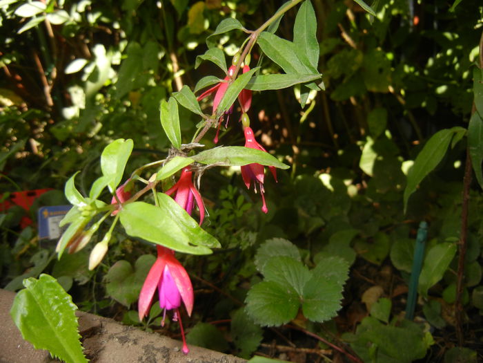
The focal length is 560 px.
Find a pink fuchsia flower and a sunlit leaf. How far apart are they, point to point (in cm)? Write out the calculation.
Pink fuchsia flower: at (167, 288), depth ~ 32.0 cm
Sunlit leaf: at (237, 157), depth ~ 29.2 cm
Difference in the image plane ~ 8.5 cm
Depth difference = 32.0 - 29.2 = 2.8 cm
Straight-line distance = sqrt(difference in the image plane**2 + depth difference**2) = sqrt(8.5**2 + 2.8**2) = 8.9 cm
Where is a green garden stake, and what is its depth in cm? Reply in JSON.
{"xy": [416, 270], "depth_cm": 59.5}
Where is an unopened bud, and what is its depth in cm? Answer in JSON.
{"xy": [99, 252], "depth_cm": 29.0}
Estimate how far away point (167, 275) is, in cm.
32.3
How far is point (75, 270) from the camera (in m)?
0.634
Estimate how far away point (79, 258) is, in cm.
64.3
